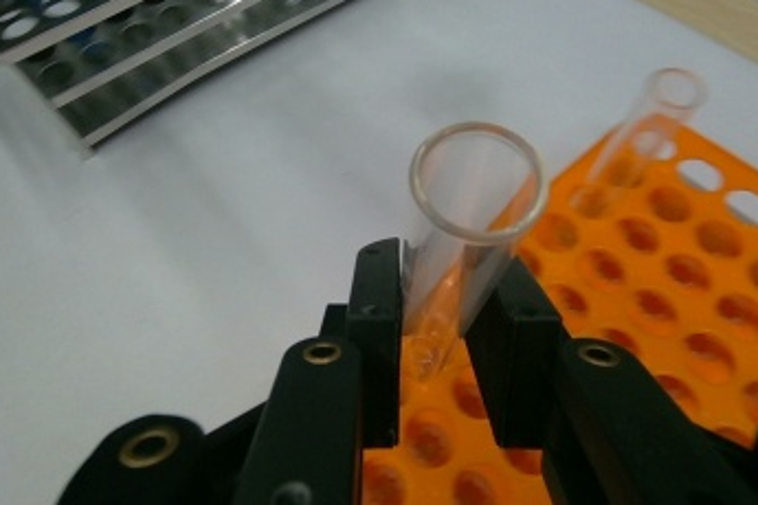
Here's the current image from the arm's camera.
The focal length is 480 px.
If the wrist turned the camera toward the tube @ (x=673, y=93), would it be turning left or right?
right
Would the test x > width / 2 evaluate to true for the tube?
yes
Would cropping away the right half of this picture keep the part of the metal rack @ (x=110, y=40) in view?
yes
